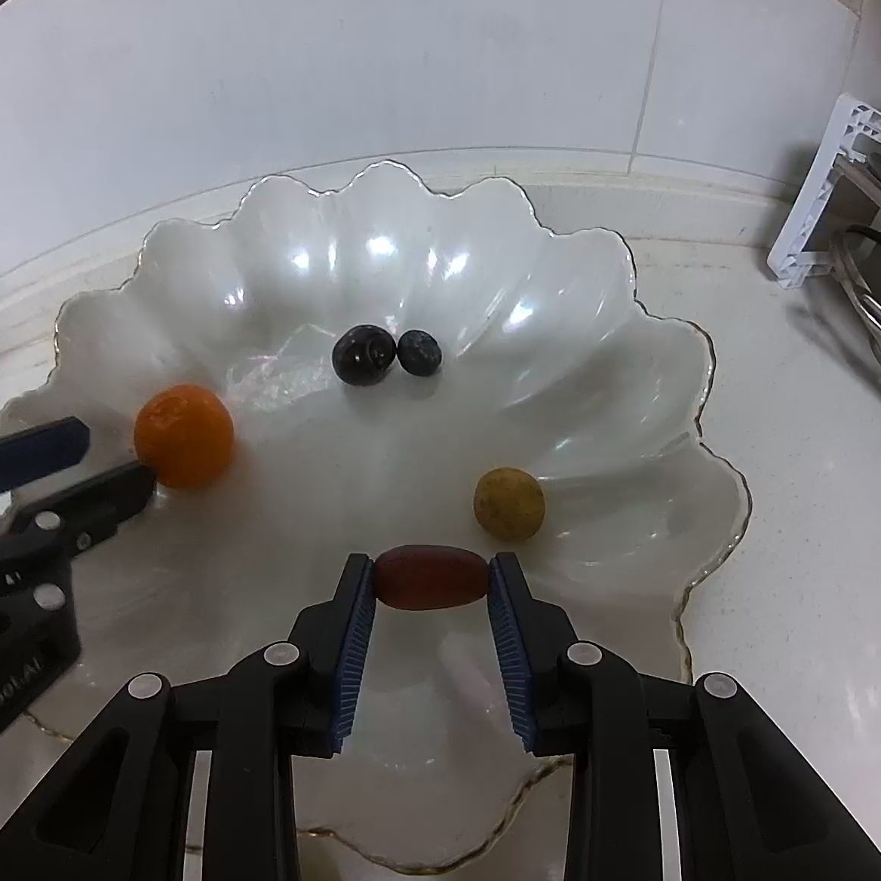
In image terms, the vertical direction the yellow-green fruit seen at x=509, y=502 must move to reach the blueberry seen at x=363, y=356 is up.
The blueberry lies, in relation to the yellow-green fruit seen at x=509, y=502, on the left side of it in the image.
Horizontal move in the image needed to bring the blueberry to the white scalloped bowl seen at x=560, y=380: right.
